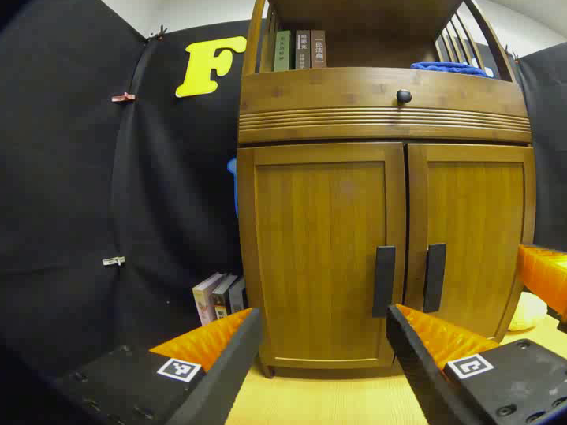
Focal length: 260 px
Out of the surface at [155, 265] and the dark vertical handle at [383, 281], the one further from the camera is the surface at [155, 265].
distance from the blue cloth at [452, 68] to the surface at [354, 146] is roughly 35 cm
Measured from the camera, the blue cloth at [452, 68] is 38 cm away.
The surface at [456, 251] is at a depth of 36 cm.
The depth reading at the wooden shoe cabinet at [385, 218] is 39 cm.
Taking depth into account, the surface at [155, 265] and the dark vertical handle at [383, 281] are 91 cm apart.
